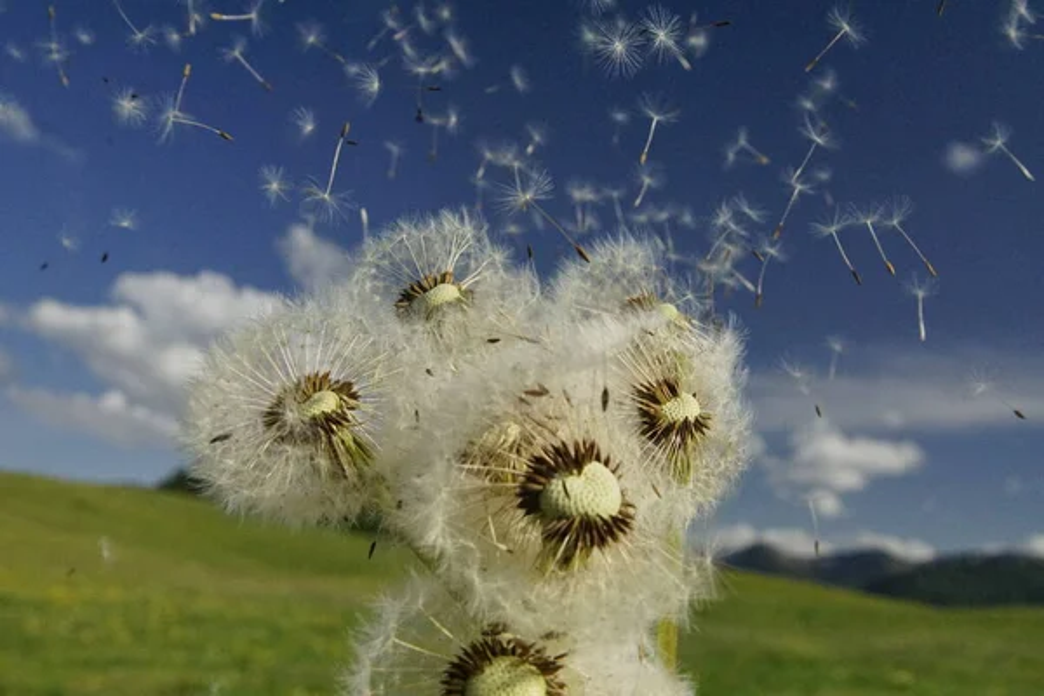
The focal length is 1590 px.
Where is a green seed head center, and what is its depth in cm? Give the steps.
Location: (582, 495)
Opposite edges: (540, 501), (618, 488)
Size in pixels = √((618 − 540)² + (501 − 488)²) = 79 px
True size ≈ 1.3 cm
Depth = focal length × true size ÷ size in pixels = 1590 × 1.3 ÷ 79 = 26.2 cm
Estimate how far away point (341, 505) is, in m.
0.28
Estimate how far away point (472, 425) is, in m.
0.27
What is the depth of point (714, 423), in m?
0.30
